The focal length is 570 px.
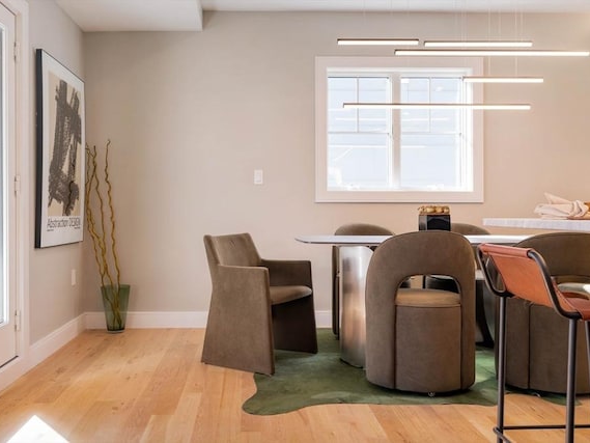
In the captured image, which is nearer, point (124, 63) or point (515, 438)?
point (515, 438)

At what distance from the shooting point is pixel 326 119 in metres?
4.66

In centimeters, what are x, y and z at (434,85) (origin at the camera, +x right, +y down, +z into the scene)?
(119, -115, 482)

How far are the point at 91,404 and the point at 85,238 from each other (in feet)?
7.01

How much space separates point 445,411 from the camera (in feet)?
8.58

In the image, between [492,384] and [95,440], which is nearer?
[95,440]

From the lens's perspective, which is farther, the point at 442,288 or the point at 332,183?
the point at 332,183

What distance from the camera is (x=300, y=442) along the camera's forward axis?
7.36 feet

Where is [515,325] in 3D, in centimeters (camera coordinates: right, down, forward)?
(109, 51, 281)

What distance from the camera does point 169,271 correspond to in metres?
4.67

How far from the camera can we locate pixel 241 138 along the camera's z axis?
4674 mm

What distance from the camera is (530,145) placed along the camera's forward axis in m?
4.72

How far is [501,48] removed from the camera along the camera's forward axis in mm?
3520

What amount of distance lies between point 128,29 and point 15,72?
5.09ft

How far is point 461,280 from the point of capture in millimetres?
2800

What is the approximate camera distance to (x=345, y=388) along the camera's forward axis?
295cm

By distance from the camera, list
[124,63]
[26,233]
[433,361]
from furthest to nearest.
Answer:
[124,63] → [26,233] → [433,361]

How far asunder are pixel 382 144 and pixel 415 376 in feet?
8.14

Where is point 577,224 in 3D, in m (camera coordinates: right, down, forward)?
(0.79, 0.01, 1.59)

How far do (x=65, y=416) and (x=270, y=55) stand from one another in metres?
3.18

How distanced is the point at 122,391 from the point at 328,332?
190 cm

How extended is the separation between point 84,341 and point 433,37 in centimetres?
363

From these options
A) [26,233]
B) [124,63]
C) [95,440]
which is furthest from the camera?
[124,63]
